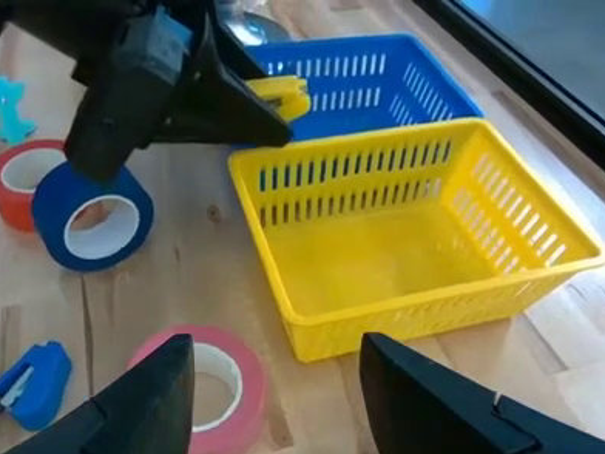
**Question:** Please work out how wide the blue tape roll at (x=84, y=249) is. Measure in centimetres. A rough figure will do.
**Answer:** 6 centimetres

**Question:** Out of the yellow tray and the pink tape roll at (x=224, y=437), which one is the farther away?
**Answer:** The yellow tray

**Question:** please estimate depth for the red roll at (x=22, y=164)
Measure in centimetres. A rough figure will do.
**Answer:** 32 centimetres

